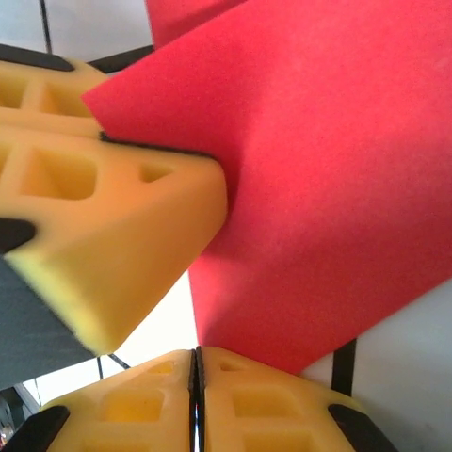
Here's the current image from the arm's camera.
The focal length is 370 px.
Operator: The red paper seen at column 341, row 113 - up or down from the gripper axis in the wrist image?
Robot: up
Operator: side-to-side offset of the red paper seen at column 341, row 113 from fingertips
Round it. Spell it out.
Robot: right by two centimetres
